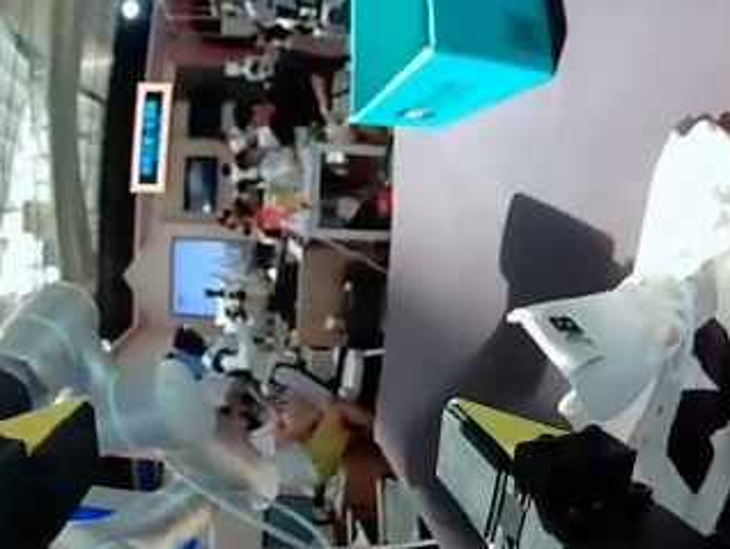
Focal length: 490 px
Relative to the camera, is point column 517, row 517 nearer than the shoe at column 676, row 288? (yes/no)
yes
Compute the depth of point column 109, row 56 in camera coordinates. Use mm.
I'd estimate 5660 mm.
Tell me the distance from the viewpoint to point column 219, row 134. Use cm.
It's roughly 661.5 cm from the lens.
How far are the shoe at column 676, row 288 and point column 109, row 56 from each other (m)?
My estimate is 7.286 m.
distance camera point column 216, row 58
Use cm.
637.5 cm or so.
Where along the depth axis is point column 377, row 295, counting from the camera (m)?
Around 2.752 m.
